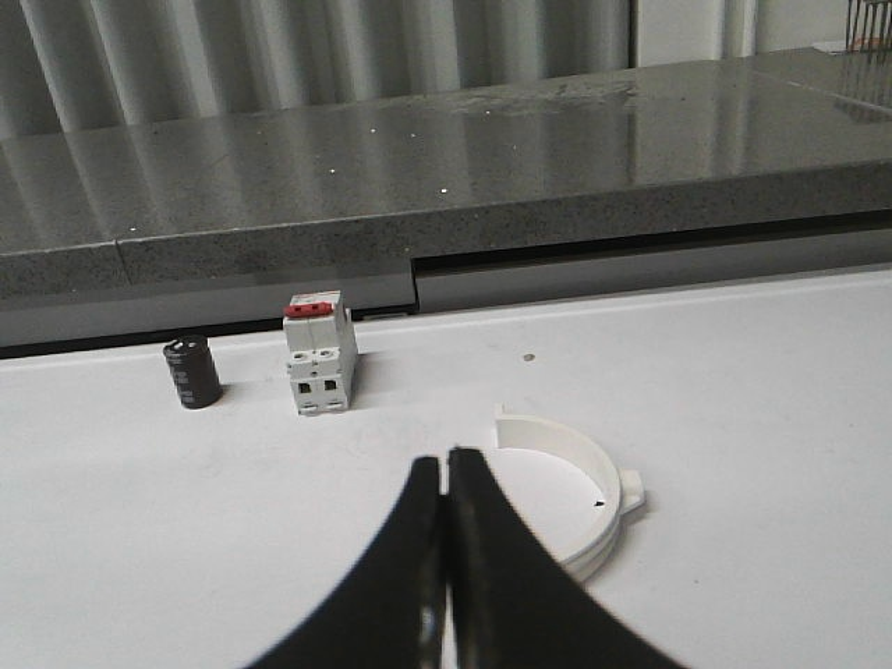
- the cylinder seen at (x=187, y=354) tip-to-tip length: 5.1 centimeters
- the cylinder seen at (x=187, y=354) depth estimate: 48.4 centimeters
